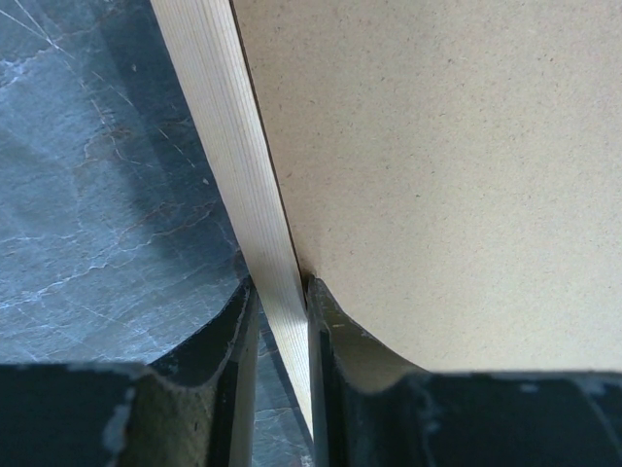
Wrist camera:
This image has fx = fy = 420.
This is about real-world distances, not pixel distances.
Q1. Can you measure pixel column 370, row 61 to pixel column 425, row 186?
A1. 1.9 inches

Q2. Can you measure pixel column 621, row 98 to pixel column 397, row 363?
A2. 5.0 inches

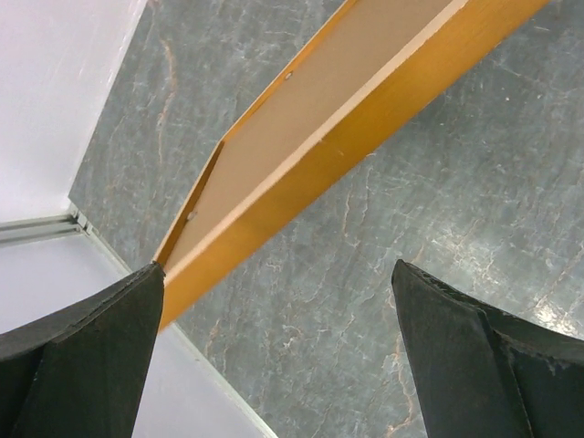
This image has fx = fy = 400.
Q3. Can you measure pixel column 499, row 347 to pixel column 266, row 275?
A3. 18.5 inches

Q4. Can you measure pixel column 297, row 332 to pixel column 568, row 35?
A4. 17.1 inches

